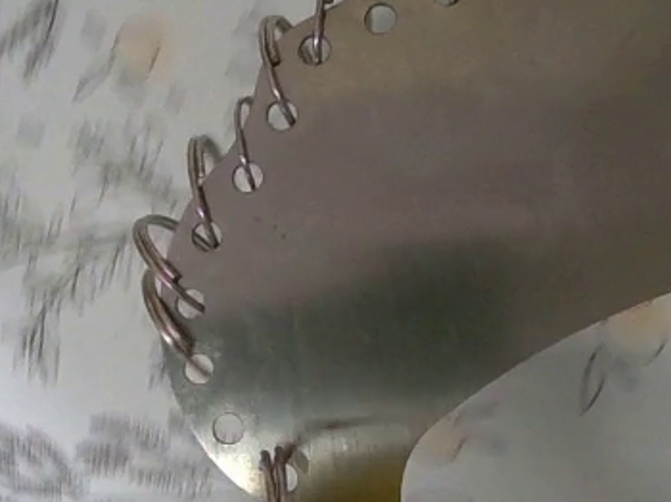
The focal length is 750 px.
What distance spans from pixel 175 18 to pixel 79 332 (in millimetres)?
64

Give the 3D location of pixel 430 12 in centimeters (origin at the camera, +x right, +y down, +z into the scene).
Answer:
(1.4, -3.6, 11.6)

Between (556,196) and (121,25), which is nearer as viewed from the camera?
(556,196)

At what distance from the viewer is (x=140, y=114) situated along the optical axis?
0.455 ft

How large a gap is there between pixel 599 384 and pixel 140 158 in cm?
9.0

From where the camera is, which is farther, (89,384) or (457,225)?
(89,384)

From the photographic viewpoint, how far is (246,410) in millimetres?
125

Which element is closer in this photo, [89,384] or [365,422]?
[365,422]

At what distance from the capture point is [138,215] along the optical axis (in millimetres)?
141

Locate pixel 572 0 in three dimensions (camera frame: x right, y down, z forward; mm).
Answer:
(34, -36, 112)

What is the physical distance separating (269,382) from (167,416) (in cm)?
3.3

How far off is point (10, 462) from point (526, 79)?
12.9cm

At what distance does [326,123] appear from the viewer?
0.393 feet

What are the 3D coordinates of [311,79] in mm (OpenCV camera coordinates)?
(-4, -27, 120)

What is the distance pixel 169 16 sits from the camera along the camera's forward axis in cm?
13.5

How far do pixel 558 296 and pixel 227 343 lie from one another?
0.05 metres

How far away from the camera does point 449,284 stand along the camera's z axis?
4.66 inches

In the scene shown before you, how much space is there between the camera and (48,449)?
0.15 m

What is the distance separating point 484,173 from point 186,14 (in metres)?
0.06

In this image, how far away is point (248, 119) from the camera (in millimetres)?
122

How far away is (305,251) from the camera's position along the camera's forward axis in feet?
0.40
